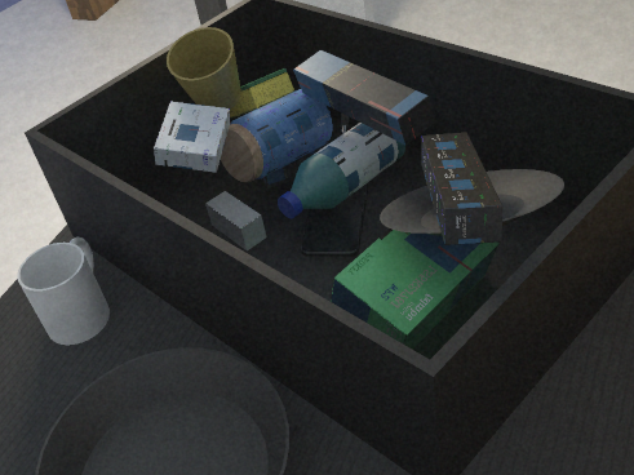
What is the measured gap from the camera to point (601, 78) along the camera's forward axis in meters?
2.74

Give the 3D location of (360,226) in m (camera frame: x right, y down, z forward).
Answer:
(0.053, -0.013, 0.951)

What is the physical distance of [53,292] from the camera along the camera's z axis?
830 millimetres

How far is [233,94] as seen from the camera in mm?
975

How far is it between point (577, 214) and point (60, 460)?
52.7 cm

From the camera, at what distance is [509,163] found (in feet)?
3.14

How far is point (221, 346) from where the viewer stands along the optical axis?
0.85 meters

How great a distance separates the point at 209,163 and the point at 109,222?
0.451 ft

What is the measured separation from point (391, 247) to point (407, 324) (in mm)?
91

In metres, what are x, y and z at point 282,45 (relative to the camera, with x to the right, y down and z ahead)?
(-0.051, -0.278, 1.131)

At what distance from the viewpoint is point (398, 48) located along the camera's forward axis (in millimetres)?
972

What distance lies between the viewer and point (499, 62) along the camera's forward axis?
879 mm

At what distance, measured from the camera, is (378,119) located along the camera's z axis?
0.87 meters

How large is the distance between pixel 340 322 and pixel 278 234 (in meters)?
0.36

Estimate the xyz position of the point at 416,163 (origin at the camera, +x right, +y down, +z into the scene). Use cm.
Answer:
(13.0, -9.8, 103.8)

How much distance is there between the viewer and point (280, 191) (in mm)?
1035

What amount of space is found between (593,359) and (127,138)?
2.060 feet
